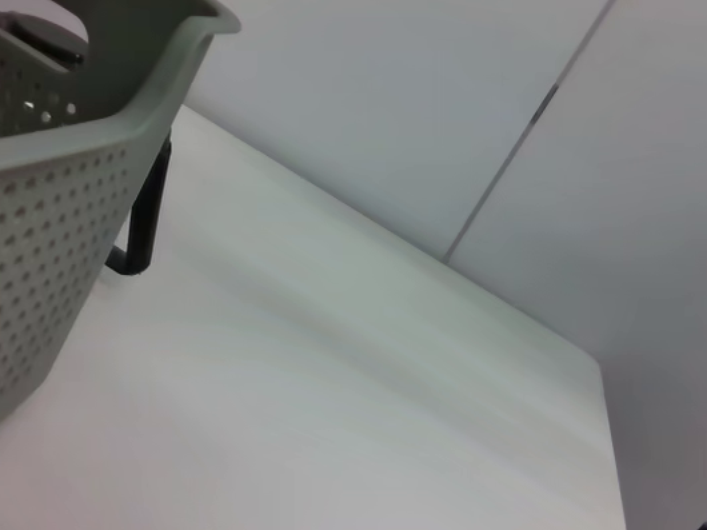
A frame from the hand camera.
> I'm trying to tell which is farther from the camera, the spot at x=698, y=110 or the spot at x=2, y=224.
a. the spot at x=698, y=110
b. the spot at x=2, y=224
a
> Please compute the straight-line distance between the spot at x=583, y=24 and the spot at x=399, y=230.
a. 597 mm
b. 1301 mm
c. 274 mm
c
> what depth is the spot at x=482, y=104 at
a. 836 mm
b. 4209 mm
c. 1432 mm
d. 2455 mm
a
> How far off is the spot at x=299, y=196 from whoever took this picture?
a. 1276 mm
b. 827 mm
b
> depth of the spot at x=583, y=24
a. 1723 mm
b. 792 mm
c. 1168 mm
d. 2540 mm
b
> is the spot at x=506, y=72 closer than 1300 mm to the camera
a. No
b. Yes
b
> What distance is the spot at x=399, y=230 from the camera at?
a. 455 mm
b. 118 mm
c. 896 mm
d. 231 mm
c
